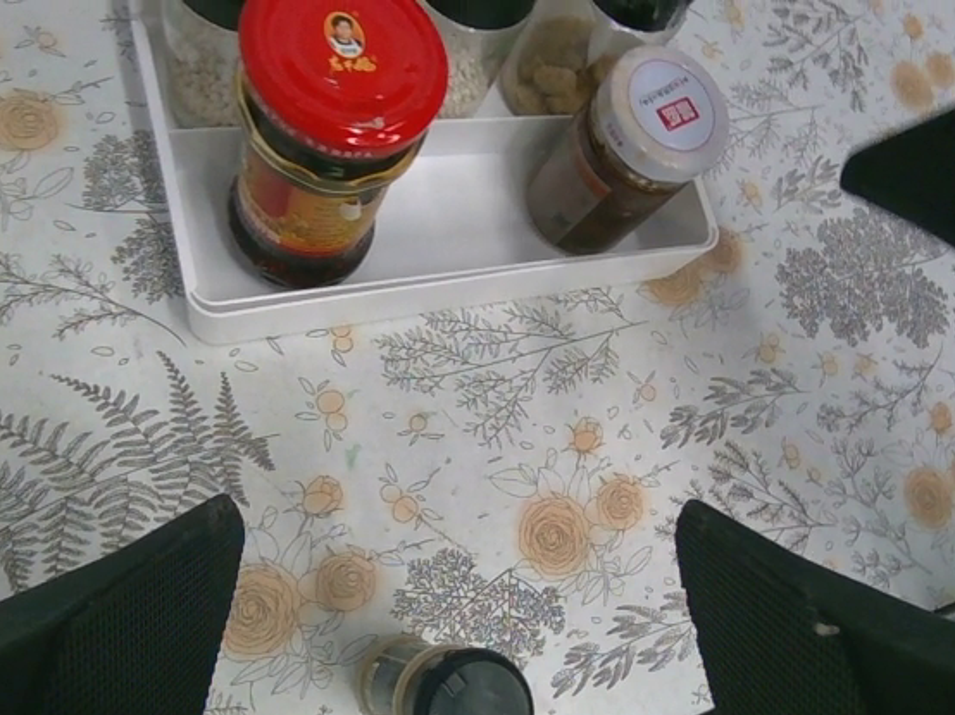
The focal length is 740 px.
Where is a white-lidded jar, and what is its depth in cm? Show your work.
Location: (643, 142)
Endpoints: (543, 236), (706, 72)
Span in the image = sqrt((706 - 543)^2 + (236 - 72)^2) = 231 px
True span: about 10.7 cm
Distance from the camera = focal length * true span / span in the image = 740 * 10.7 / 231 = 34.3 cm
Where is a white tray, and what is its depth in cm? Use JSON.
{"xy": [445, 228], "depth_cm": 38.0}
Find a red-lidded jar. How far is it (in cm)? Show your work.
Location: (343, 64)
Endpoints: (245, 137), (417, 147)
Span in the image = sqrt((417 - 245)^2 + (147 - 137)^2) = 172 px
True span: about 5.7 cm
Distance from the camera = focal length * true span / span in the image = 740 * 5.7 / 172 = 24.5 cm
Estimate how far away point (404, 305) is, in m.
0.35
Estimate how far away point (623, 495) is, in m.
0.39
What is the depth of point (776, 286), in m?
0.45
